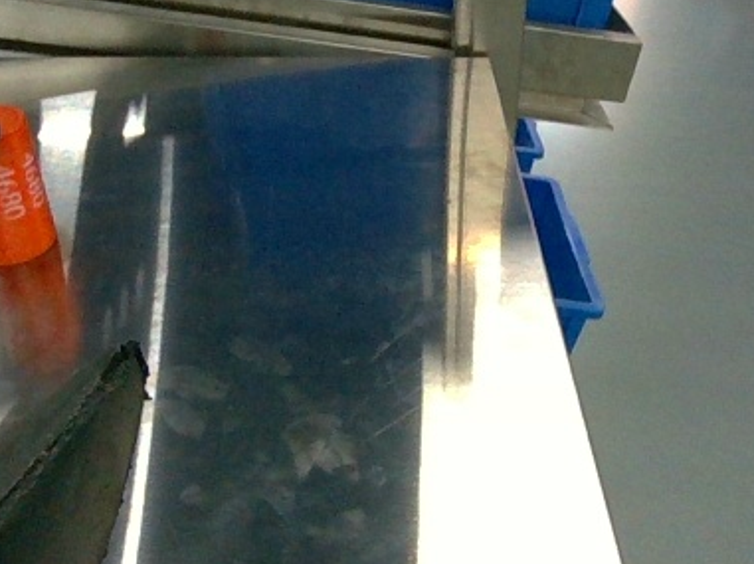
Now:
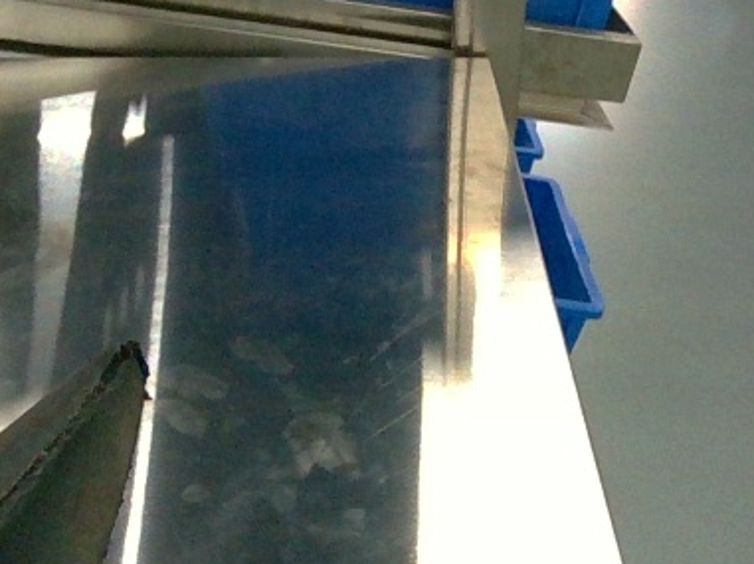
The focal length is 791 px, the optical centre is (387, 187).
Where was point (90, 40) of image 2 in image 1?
[90, 39]
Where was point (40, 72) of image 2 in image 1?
[40, 71]
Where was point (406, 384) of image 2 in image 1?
[405, 386]
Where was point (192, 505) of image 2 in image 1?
[191, 507]
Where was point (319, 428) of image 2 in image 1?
[318, 429]
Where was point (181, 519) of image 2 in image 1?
[179, 521]
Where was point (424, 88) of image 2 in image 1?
[424, 87]
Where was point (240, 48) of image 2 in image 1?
[240, 47]
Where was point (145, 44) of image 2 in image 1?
[145, 43]
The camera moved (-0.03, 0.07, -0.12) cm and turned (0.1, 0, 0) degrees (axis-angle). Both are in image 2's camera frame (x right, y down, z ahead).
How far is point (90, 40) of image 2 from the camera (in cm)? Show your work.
Match in image 1: (90, 39)
Lens distortion: small
With the camera's turn undone = (90, 39) rotated by (-0.1, 0, 0) degrees = (90, 40)
Shift in x = 90 - 90 = 0 px, too small to triangulate
Depth by eye: about 76.2 cm
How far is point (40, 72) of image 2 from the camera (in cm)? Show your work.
Match in image 1: (40, 71)
Lens distortion: small
With the camera's turn undone = (40, 71) rotated by (-0.1, 0, 0) degrees = (40, 72)
Shift in x = 40 - 40 = 0 px, too small to triangulate
Depth by eye: about 72.7 cm
